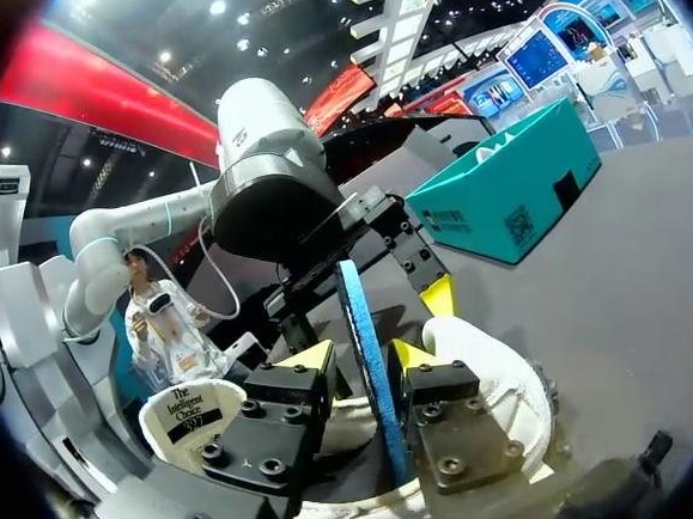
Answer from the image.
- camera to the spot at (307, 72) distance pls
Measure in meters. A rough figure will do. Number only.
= 4.72
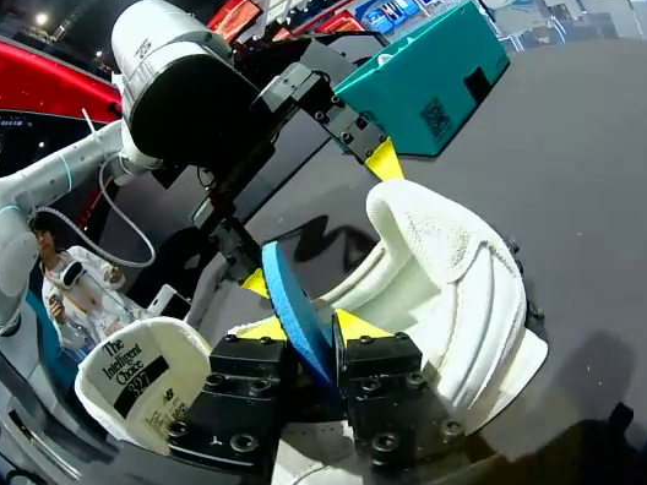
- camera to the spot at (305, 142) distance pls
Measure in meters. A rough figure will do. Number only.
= 2.43
